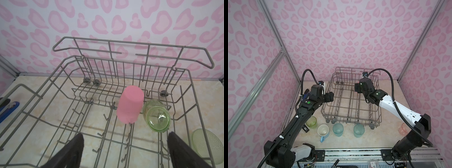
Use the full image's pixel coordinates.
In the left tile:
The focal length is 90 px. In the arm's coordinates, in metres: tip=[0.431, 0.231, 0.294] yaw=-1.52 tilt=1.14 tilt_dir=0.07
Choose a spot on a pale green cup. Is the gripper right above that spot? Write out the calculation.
Pale green cup: pixel (215, 147)
Where the gripper would land: (127, 156)
Offset right in the image ≈ 0.246 m
Offset up in the image ≈ 0.013 m
Image right, in the arm's axes = (cos(yaw), sin(yaw)) = (cos(-1.52), sin(-1.52)) = (0.051, -0.999)
Image up, in the arm's axes = (-sin(yaw), cos(yaw)) = (0.999, 0.051)
Move = offset right × image right + offset up × image up = 0.246 × (0.051, -0.999) + 0.013 × (0.999, 0.051) = (0.026, -0.245) m
New position = tip + move = (0.431, 0.231) + (0.026, -0.245) = (0.457, -0.014) m
Distance to move = √(0.026² + (-0.245)²) = 0.246 m
Lined up (within 0.02 m)? 0.246 ≥ 0.02, so no
